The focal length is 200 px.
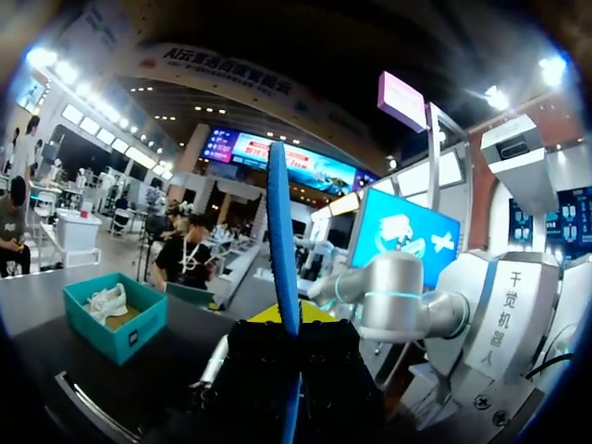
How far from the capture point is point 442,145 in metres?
2.498

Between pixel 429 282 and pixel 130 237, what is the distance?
6.064 metres

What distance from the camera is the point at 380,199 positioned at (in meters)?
1.489

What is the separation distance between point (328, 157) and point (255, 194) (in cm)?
285.3

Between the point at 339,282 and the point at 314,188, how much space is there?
6.289 meters

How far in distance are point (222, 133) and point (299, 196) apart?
3.706m

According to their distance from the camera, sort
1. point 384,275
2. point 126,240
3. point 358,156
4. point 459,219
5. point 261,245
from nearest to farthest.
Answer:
1. point 384,275
2. point 459,219
3. point 126,240
4. point 358,156
5. point 261,245

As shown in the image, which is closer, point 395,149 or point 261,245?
point 395,149

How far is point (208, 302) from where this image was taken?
1.187m

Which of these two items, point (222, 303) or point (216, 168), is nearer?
point (222, 303)

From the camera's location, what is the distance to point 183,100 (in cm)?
468.0

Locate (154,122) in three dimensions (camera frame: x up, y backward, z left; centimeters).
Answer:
(367.2, -485.8, 496.6)

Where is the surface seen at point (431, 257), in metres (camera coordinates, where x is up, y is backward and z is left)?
(-0.274, -1.404, -1.204)

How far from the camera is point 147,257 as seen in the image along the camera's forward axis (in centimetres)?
230.2

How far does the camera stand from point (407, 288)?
0.299 m

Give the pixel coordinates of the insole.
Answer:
(282, 240)

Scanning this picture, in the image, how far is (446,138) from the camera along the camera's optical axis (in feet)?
7.733

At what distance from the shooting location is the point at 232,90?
428.4 centimetres
